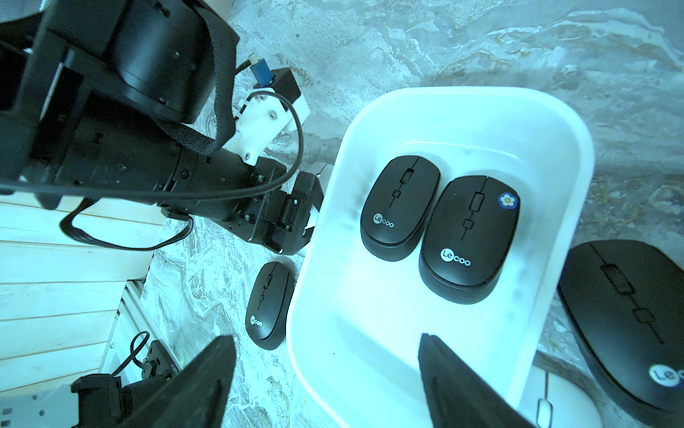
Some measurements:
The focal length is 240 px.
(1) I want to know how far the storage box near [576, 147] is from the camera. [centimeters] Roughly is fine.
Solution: about 14cm
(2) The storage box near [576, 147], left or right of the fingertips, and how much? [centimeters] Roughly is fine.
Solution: right 14cm
